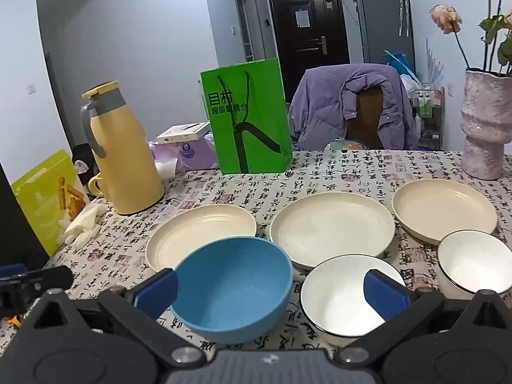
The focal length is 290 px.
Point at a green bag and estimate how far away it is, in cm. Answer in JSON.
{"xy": [244, 96], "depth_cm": 63.5}
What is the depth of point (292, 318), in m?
0.343
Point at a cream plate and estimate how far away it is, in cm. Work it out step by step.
Location: (197, 227)
Endpoints: (145, 253), (248, 211)
Apparent size = √((248 - 145)² + (253 - 211)²) = 111 px
Real size ≈ 20.7 cm
Distance = focal length · real size / apparent size = 290 · 20.7 / 111 = 54.1 cm
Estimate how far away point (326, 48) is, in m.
4.316
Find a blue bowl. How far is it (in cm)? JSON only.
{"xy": [235, 282], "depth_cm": 38.4}
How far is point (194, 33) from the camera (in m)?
2.538
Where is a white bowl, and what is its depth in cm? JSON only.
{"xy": [333, 303], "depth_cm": 32.7}
